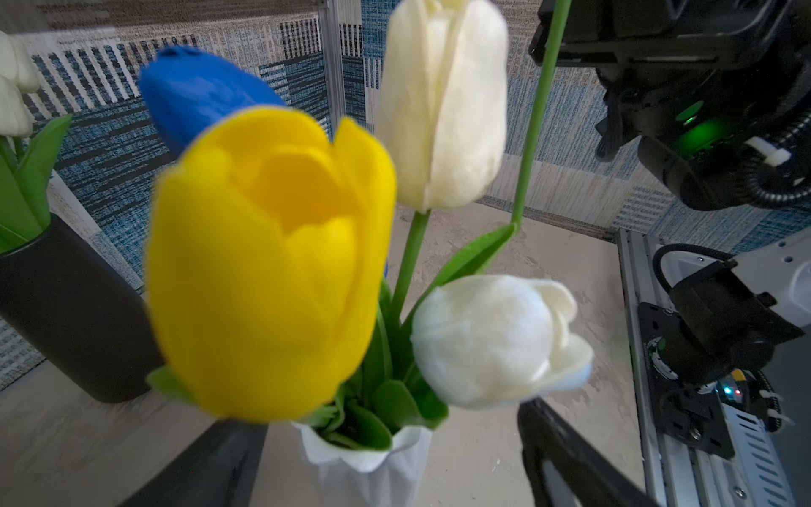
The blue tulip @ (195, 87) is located 98 mm from the end effector's fingertips.
